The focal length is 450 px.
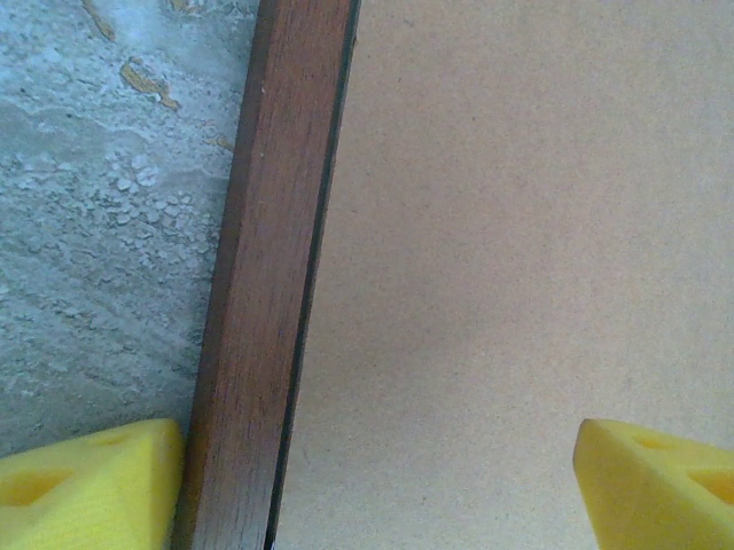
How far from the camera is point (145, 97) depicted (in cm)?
8.8

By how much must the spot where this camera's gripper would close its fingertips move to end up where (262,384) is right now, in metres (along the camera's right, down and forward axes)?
(-0.026, -0.011, 0.006)

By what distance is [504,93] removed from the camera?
14.0cm

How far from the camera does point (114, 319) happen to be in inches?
3.45

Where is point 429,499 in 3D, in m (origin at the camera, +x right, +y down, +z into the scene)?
(0.017, 0.066, 0.132)

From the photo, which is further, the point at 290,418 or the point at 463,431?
the point at 463,431

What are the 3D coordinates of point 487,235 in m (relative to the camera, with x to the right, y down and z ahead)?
(0.036, -0.013, 0.140)

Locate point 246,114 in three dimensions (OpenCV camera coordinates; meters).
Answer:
(-0.027, -0.035, 0.096)

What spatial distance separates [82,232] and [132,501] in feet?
0.16

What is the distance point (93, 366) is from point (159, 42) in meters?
0.07

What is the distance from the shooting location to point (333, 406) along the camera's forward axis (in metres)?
0.12

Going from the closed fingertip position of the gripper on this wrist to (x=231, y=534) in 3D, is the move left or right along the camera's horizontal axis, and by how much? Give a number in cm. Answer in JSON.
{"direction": "left", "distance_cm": 3.2}

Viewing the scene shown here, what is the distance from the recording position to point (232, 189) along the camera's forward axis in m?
0.10

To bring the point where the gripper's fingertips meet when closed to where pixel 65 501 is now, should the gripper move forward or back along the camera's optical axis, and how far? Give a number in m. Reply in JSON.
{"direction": "back", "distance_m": 0.032}

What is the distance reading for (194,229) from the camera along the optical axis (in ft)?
0.31

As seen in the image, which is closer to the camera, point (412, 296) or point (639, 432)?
point (639, 432)

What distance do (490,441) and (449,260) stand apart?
60 millimetres

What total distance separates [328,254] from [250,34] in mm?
53

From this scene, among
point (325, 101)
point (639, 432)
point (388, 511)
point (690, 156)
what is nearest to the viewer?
point (639, 432)

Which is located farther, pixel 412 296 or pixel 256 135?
pixel 412 296

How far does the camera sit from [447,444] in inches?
5.31

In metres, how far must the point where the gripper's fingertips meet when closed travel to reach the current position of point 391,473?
0.04

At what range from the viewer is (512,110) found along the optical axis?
14.2 cm

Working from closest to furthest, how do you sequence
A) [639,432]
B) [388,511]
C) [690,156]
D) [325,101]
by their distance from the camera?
1. [639,432]
2. [325,101]
3. [388,511]
4. [690,156]

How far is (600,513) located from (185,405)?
0.280ft

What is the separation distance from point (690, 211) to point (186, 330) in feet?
0.70

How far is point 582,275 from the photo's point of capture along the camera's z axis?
0.16m
